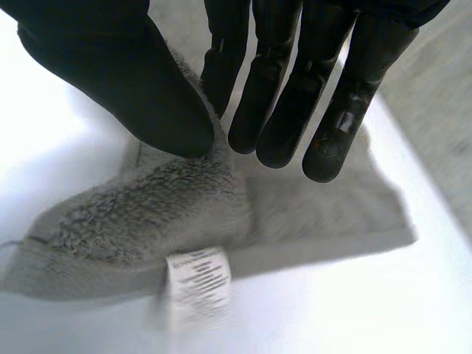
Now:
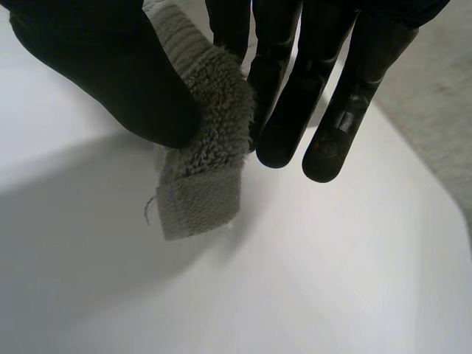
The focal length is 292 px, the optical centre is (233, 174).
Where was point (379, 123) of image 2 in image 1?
[468, 266]
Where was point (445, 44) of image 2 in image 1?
out of view
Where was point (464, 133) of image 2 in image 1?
out of view
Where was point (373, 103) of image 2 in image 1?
[463, 237]
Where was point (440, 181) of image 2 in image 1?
out of view
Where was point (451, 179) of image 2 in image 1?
out of view
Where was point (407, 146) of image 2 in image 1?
out of view
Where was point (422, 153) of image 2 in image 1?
out of view
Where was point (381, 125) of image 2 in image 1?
[470, 269]
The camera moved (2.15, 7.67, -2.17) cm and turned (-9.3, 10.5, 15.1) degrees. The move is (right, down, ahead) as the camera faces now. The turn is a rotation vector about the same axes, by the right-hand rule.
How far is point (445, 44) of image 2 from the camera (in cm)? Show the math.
Same point in image 1: out of view, so can't triangulate
Estimated depth ≈ 52.7 cm
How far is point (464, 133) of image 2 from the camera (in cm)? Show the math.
Same point in image 1: out of view, so can't triangulate
Estimated depth ≈ 56.0 cm
